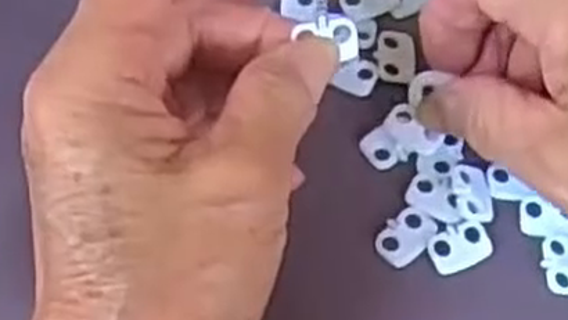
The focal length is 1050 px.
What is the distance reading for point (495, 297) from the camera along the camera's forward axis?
29.8 cm

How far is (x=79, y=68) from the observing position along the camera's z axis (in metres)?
0.246

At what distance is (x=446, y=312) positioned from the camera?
296 mm

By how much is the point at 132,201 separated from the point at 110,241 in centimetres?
1.0

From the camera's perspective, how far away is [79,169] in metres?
0.239

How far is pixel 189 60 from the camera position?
0.288 metres

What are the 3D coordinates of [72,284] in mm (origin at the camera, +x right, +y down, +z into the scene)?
(-47, 28, 234)

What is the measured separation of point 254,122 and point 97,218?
0.150 feet

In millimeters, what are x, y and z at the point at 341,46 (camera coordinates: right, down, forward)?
(16, -31, 288)

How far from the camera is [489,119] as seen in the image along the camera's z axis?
0.935 feet

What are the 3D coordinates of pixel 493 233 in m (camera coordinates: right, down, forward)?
(0.062, 0.022, 0.305)

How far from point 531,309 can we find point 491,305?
0.012m

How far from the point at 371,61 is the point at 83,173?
0.404 ft

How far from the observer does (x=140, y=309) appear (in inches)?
9.02

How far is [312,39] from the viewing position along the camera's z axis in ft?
0.935

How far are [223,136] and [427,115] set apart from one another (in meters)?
0.082

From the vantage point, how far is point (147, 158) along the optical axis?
0.798 ft

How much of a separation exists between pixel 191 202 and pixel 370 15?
5.00 inches
